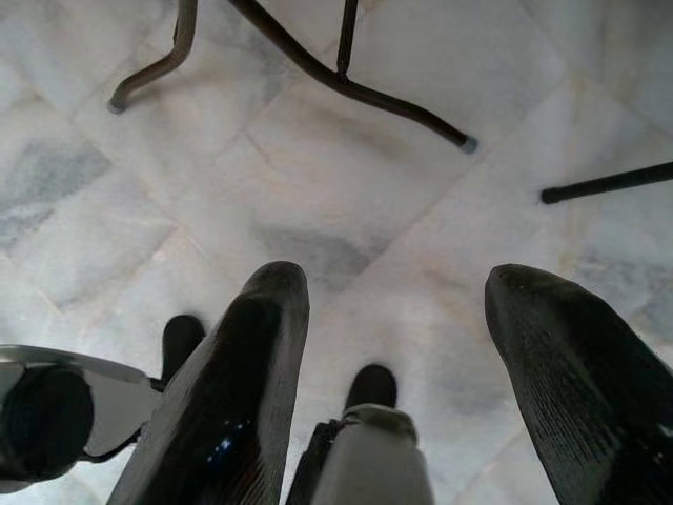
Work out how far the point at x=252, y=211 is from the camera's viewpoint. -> 69.3cm.
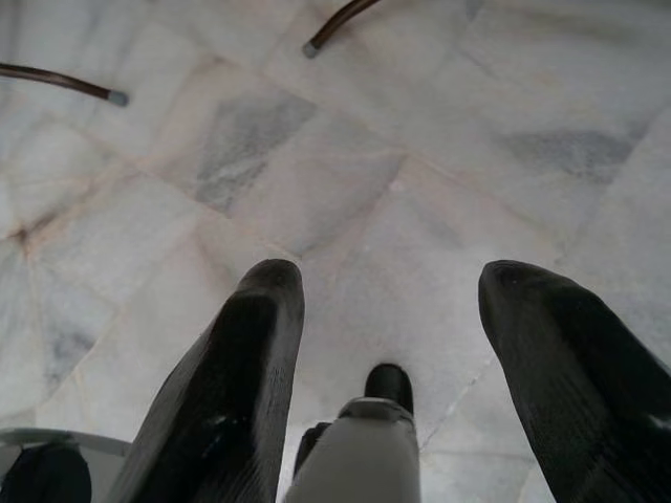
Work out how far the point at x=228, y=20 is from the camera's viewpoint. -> 82.4cm.
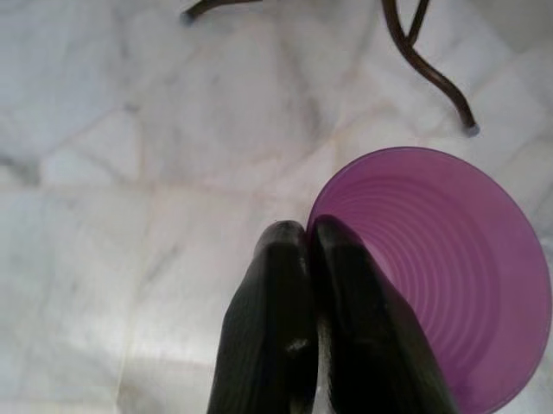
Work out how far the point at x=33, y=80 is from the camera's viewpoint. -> 76.7cm.
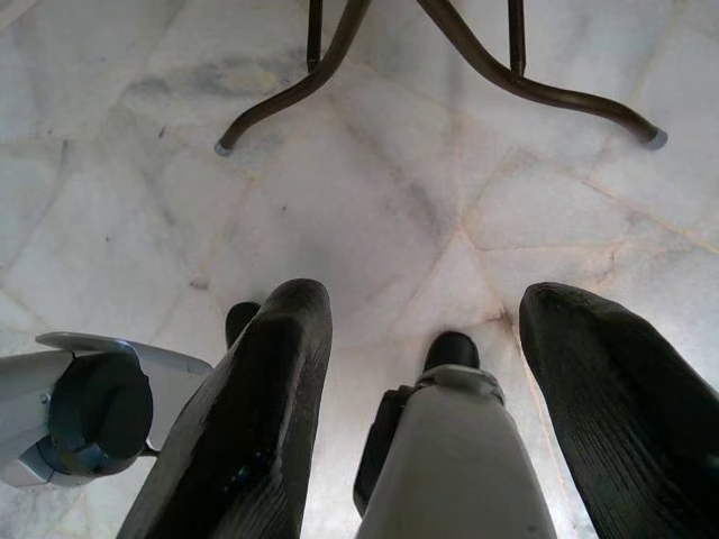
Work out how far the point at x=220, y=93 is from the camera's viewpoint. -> 75.5cm.
